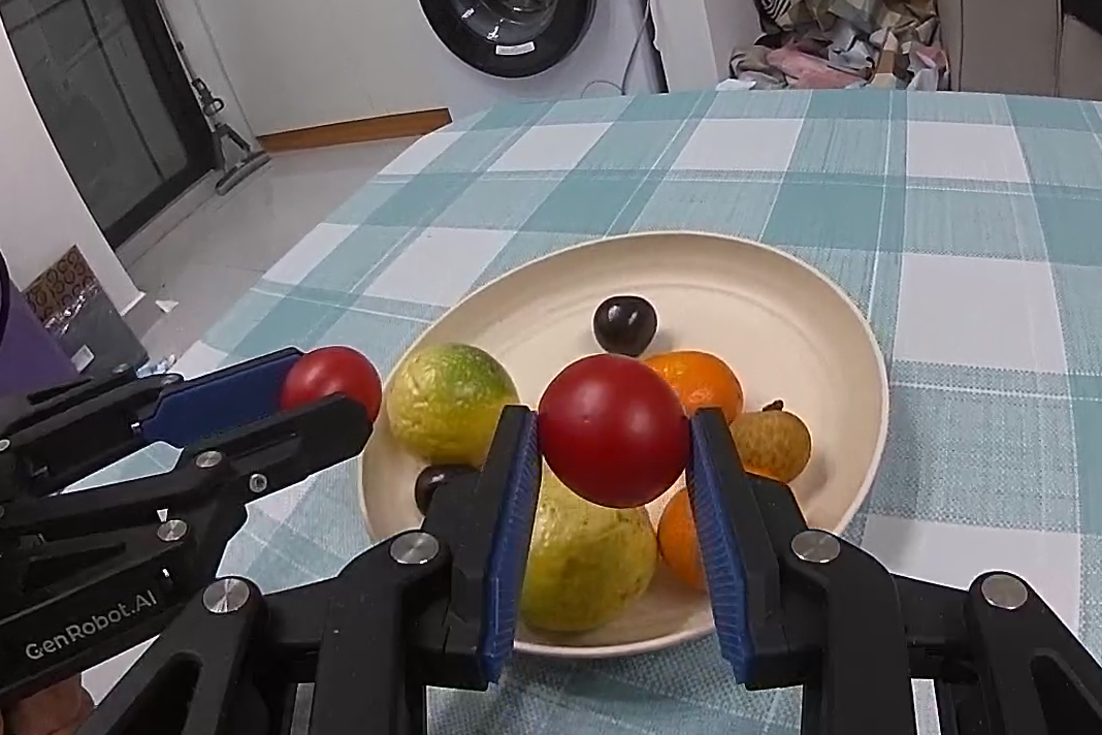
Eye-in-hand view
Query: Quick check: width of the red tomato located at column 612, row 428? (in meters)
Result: 0.030
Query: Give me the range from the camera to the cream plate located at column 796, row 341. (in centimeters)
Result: 24.9
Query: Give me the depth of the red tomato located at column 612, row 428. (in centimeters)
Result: 11.2
